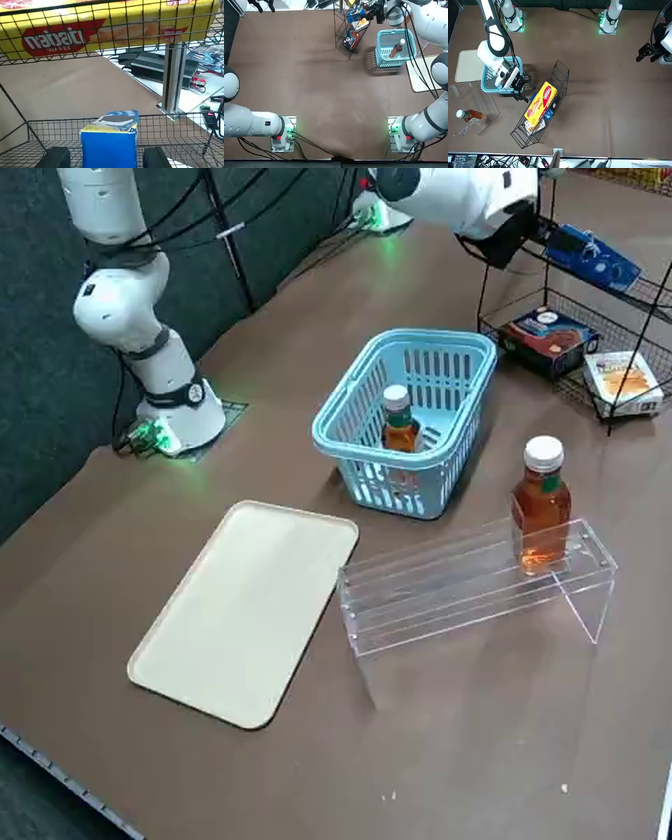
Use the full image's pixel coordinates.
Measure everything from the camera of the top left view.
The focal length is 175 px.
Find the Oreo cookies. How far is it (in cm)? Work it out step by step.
Pixel: (110, 154)
Edge pixels: (82, 145), (136, 146)
Span in the image = √((136 − 82)² + (146 − 145)²) = 54 px
Physical span ≈ 5.4 cm
Distance from the camera = focal length × physical span ÷ span in the image = 175 × 5.4 ÷ 54 = 17.5 cm
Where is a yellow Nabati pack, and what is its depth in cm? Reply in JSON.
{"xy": [107, 28], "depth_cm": 14.3}
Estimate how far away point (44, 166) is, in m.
0.110
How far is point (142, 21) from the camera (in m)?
0.137
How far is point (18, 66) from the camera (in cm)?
92.4
